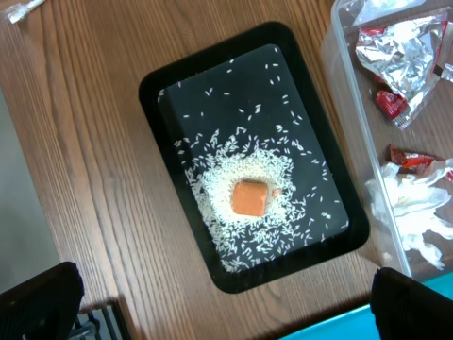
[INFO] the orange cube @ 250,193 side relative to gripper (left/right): Right.
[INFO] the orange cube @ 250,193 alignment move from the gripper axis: 3 centimetres right, 11 centimetres down.
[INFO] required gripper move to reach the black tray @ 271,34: 5 centimetres right, 6 centimetres up, 33 centimetres forward.
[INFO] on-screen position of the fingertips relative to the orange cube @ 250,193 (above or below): Below.
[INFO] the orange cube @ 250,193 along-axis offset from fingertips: 24 centimetres.
